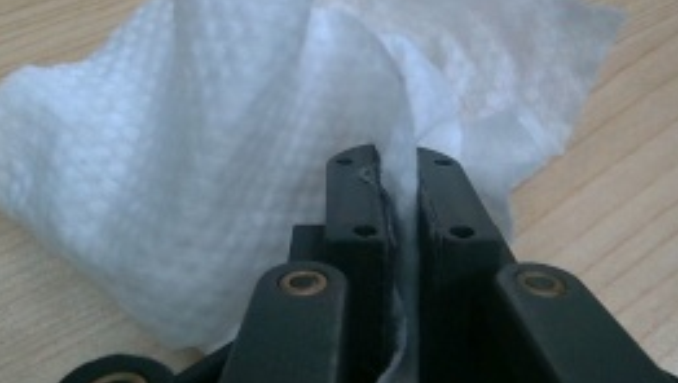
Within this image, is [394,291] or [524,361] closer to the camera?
[524,361]

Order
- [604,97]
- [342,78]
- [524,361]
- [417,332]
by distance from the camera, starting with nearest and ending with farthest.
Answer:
[524,361] → [417,332] → [342,78] → [604,97]

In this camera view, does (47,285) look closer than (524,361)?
No

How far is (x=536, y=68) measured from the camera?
0.396 feet

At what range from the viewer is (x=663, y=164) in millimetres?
127

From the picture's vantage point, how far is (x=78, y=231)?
9.5cm

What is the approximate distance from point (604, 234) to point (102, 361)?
101 mm

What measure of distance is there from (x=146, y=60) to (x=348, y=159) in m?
0.045

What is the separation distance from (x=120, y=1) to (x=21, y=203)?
0.206ft

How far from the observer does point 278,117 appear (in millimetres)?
101

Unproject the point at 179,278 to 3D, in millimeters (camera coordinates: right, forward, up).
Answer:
(-26, 93, -14)

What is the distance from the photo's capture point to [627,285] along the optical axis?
115 mm

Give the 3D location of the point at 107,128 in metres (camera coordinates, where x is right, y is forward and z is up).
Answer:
(-0.042, 0.101, 0.012)

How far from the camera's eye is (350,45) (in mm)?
107

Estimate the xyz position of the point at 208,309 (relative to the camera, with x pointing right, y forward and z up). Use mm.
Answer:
(-22, 93, -19)

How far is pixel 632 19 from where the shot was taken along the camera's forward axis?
0.144m

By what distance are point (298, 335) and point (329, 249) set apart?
0.70 inches

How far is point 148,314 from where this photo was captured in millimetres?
92

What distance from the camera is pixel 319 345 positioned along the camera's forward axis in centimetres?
6.1

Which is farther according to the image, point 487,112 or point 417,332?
point 487,112

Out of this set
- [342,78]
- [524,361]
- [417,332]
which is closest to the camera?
[524,361]

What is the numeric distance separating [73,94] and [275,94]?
0.124 feet

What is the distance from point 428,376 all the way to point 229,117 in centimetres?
5.3
